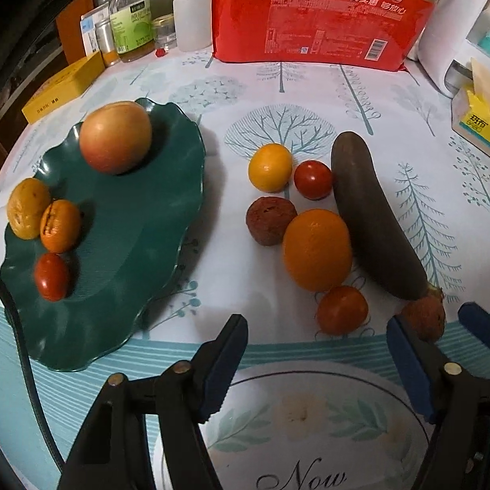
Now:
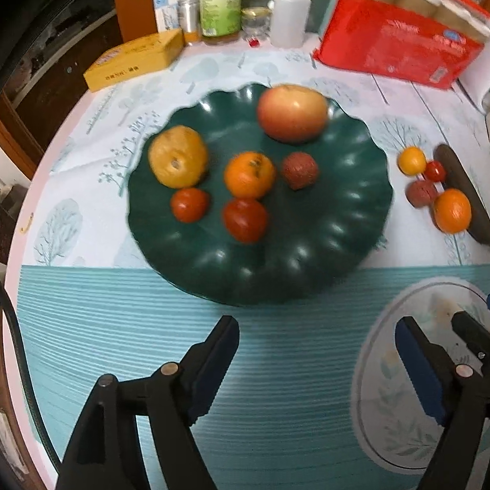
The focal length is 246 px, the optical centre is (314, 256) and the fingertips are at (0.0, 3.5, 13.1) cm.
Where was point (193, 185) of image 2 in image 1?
[36, 237]
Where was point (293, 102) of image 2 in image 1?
[96, 125]
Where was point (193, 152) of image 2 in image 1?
[24, 207]
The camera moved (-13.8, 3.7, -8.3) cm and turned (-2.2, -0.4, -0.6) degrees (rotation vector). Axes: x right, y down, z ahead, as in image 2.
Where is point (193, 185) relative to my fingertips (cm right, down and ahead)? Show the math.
In image 1: (36, 237)
Lens distortion: too large to triangulate
Depth ≈ 18.8 cm
Right of the camera ≈ -10.5 cm
Down from the camera ≈ -6.1 cm
From the fingertips = (right, down, depth) - fingertips = (-10.5, -6.1, 18.8) - (0.0, 3.5, 13.1) = (-10.5, -9.6, 5.7) cm
Would closing now pinch that exact spot? no
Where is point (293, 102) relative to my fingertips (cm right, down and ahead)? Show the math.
In image 1: (96, 125)
Lens distortion: too large to triangulate
Depth ≈ 18.2 cm
Right of the camera ≈ -1.8 cm
Down from the camera ≈ -13.3 cm
From the fingertips = (right, down, depth) - fingertips = (-1.8, -13.3, 18.2) - (0.0, 3.5, 13.1) = (-1.8, -16.8, 5.1) cm
Would closing now pinch that exact spot? no
